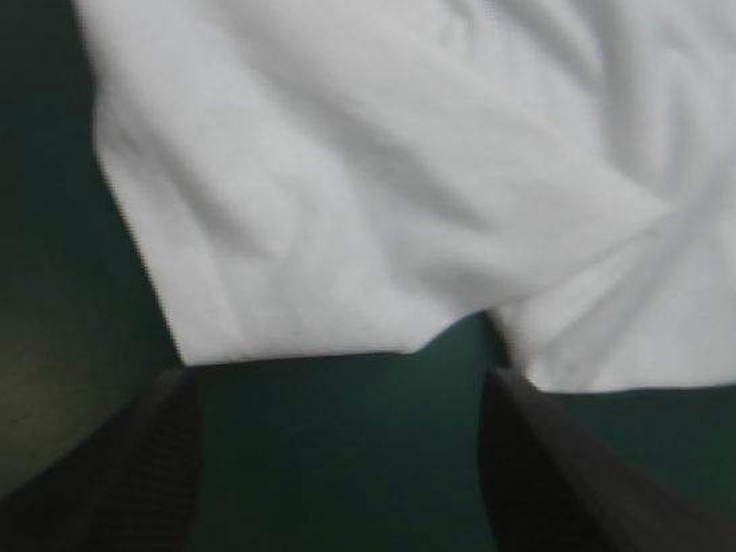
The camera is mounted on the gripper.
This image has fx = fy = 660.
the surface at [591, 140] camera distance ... 258 millimeters
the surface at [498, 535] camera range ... 113 millimeters
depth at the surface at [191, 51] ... 227 millimeters
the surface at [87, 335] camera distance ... 236 millimeters
